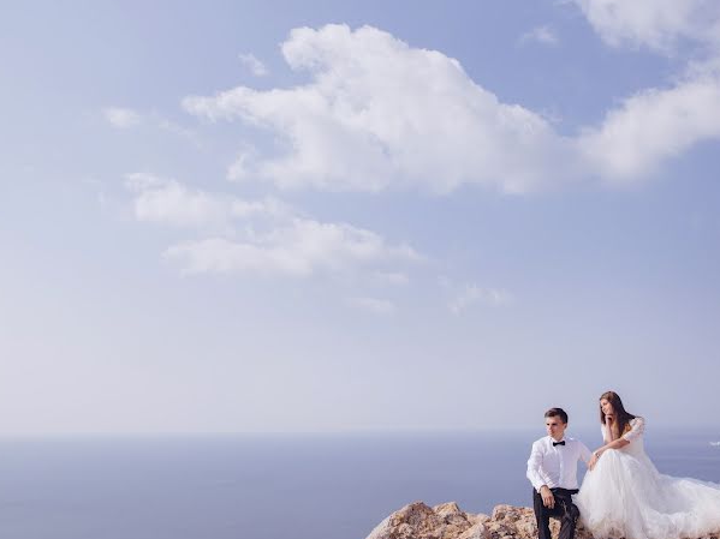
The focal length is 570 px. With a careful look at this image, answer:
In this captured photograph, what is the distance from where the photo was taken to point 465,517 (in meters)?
12.3

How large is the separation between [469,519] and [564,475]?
9.47ft

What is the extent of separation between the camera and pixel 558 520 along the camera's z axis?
10.9 metres

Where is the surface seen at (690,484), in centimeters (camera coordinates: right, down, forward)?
(691, 453, 1081)

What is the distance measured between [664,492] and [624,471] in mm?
1236

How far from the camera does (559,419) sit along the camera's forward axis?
35.6 ft

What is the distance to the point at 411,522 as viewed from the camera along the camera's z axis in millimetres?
12001

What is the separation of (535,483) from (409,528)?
2926 mm

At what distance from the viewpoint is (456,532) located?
1169 cm

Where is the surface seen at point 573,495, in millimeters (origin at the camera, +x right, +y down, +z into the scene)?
(4286, 4551, 10596)

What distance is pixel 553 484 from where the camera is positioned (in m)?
10.6

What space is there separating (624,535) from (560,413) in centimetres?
253

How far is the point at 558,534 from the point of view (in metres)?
10.2

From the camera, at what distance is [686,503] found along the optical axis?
10.3 m

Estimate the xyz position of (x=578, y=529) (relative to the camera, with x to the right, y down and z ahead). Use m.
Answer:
(4.34, 5.19, 10.44)

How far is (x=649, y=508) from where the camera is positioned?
33.2 feet
